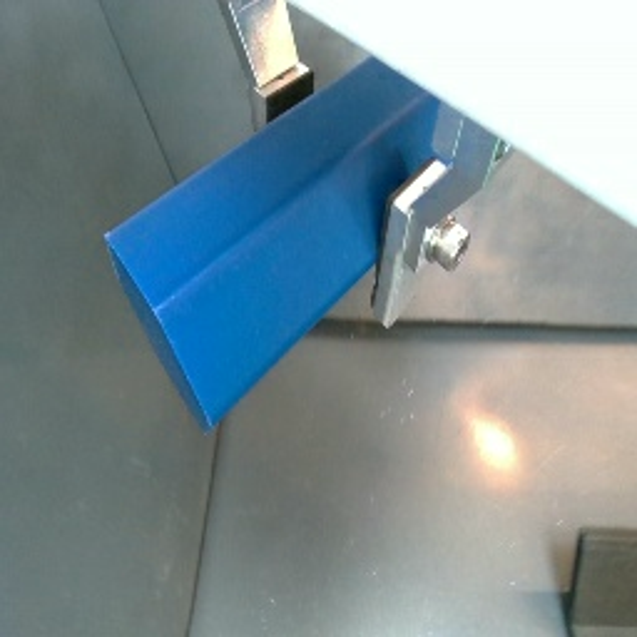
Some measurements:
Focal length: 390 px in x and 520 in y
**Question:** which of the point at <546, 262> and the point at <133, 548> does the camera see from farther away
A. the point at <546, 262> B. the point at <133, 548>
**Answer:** A

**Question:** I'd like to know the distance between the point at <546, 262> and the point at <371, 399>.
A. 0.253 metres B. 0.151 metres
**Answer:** B

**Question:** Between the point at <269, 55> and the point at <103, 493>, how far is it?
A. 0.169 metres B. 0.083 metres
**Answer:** A

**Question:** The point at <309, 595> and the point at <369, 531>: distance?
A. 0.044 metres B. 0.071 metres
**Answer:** A

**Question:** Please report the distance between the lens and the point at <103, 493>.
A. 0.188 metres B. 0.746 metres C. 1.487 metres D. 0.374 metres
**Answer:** A

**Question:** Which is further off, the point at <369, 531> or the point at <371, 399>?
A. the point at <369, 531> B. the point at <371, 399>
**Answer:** B

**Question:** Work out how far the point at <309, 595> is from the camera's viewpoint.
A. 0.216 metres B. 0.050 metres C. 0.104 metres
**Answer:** A

